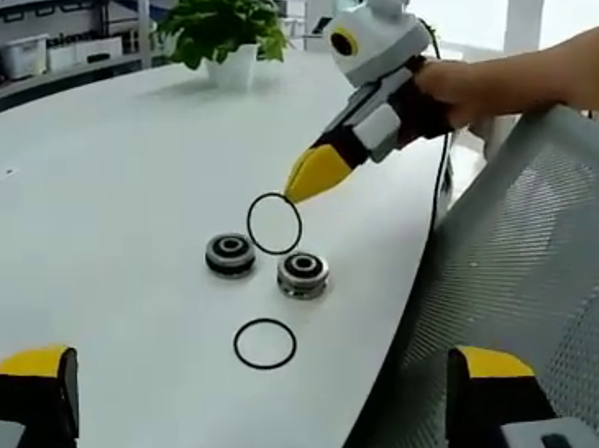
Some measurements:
Query: If the photo is trimmed a little at a time from the bottom, which of the wheels or the potted plant gets cut off first?
Result: the wheels
Query: In a depth image where larger numbers mean farther from the camera, which would have the smaller value, the wheels or the potted plant?
Result: the wheels
Query: If you swept your eyes down from the top edge of the picture, which of the wheels or the potted plant would you come to first?
Result: the potted plant
Query: To focus on the wheels instead of the potted plant, should a photographer set the lens nearer or farther?
Result: nearer
